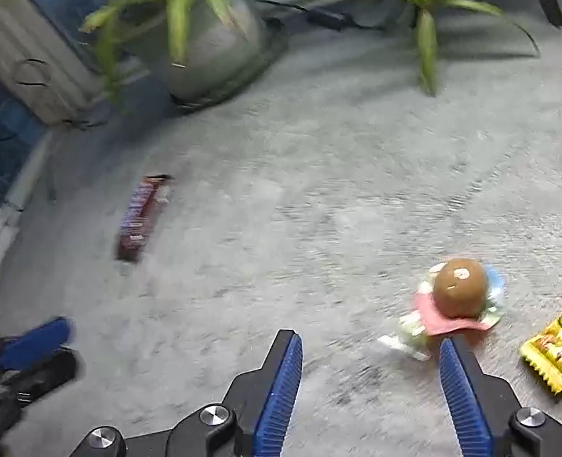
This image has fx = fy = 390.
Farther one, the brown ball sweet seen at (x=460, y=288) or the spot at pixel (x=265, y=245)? spot at pixel (x=265, y=245)
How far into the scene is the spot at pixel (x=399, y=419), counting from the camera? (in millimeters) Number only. 152
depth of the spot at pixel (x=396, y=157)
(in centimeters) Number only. 22.9
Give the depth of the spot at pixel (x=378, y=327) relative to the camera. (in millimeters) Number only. 180
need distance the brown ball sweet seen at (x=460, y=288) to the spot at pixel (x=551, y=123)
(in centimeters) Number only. 12.7
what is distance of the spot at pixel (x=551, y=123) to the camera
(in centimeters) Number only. 18.5
